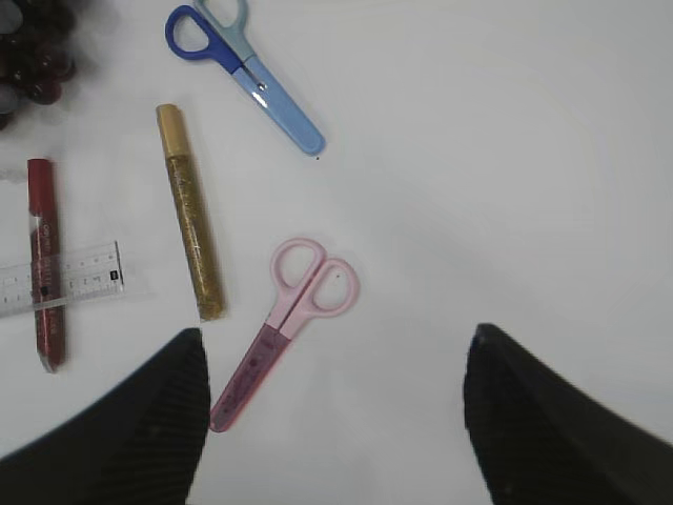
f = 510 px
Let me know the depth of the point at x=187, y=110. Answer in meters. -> 0.317 meters from the camera.
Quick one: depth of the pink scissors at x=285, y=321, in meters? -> Maybe 0.297 meters.
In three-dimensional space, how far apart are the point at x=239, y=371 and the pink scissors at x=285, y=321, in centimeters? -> Estimated: 4.0 centimeters.
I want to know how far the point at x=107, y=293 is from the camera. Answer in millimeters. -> That's 294 millimeters.
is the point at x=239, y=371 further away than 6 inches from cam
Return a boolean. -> True
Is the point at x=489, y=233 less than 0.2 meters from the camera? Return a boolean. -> False
